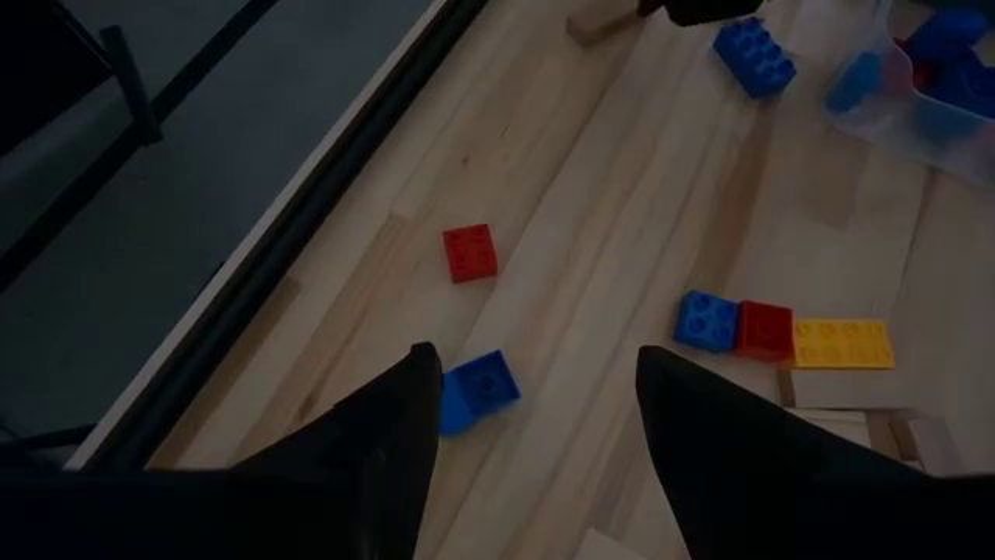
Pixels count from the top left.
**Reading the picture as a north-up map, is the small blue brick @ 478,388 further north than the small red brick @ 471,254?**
no

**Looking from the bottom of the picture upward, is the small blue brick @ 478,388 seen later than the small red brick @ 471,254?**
no

